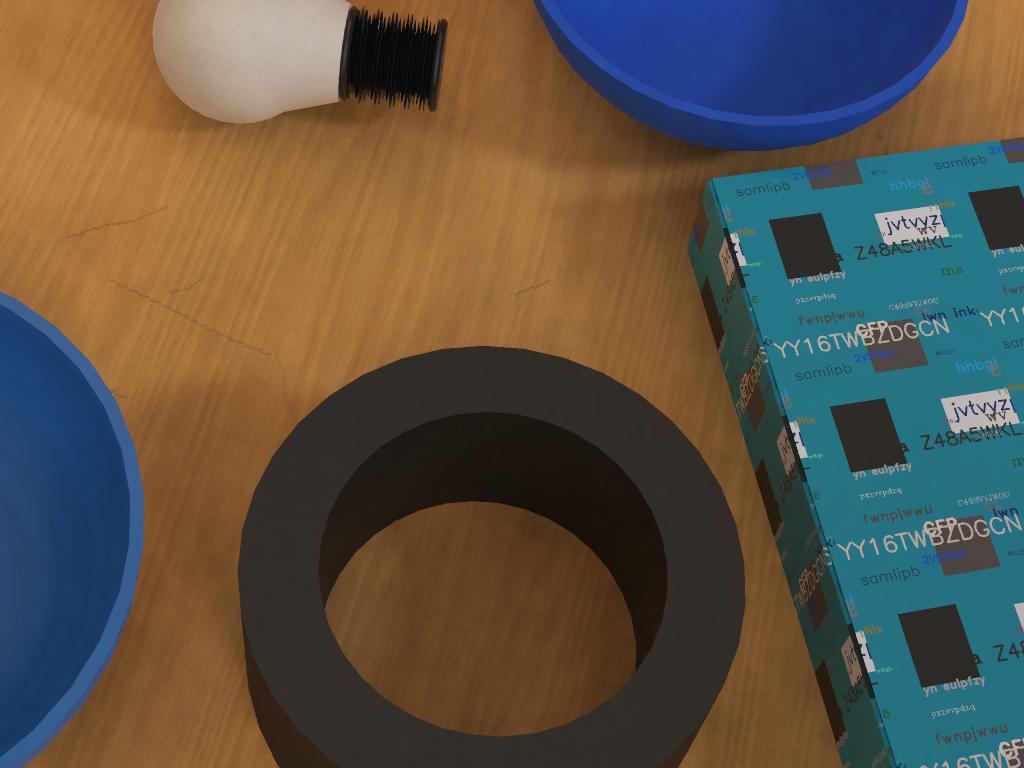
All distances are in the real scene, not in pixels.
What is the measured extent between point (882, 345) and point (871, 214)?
0.038 meters

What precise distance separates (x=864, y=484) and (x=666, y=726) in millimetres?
85

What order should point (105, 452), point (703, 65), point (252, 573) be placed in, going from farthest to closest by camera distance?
1. point (703, 65)
2. point (105, 452)
3. point (252, 573)

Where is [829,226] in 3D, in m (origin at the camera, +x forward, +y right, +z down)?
(0.484, 0.080, -0.040)

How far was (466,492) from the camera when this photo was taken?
470 mm

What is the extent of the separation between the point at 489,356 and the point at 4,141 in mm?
162

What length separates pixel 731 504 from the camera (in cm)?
48.1

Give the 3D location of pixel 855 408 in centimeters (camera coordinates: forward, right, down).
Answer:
(45.9, 8.2, 0.6)

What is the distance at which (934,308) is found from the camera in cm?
47.5

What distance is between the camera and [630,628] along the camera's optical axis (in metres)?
0.463

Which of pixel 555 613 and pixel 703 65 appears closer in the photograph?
pixel 555 613

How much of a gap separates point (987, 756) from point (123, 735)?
19.5 cm

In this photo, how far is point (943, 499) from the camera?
17.70 inches

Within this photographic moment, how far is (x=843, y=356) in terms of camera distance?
46.6 cm

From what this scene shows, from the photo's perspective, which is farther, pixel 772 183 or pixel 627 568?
pixel 772 183

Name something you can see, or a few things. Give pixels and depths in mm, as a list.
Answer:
- bulb [292, 56]: 493 mm

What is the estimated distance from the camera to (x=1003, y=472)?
1.490 feet

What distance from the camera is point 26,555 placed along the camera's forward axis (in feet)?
1.483
